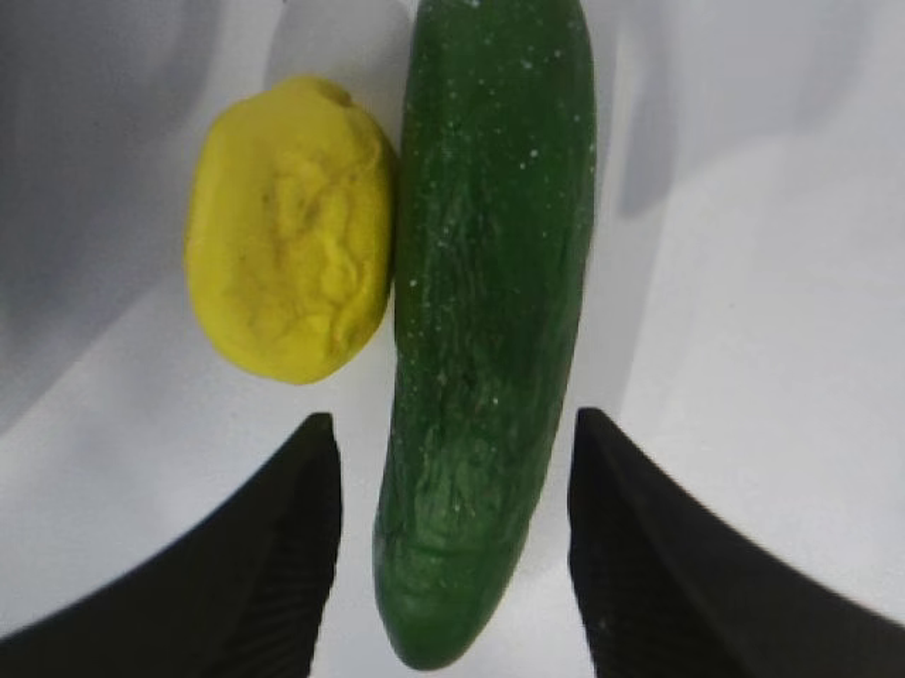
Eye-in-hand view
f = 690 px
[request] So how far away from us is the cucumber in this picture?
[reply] 140 mm, roughly.
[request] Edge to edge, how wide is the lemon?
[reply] I'd say 43 mm.
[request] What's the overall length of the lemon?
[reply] 67 mm, roughly.
